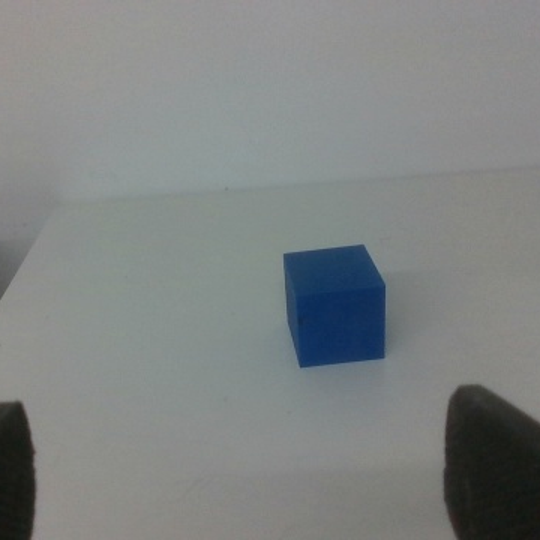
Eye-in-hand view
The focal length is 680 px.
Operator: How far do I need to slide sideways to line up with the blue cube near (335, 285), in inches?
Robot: right by 2.3in
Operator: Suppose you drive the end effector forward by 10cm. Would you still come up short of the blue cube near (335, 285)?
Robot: yes
